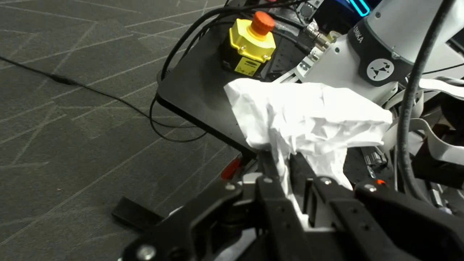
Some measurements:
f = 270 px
Jaw opening for the red button?
A: 6.4 cm B: 3.7 cm C: 11.2 cm
B: 3.7 cm
What's the distance to the yellow box from the camera position?
A: 77.2 cm B: 131.0 cm C: 45.5 cm D: 26.8 cm
C: 45.5 cm
how far between the platform at (203, 102) and the red button at (262, 22)
A: 16.6 cm B: 34.1 cm
A: 16.6 cm
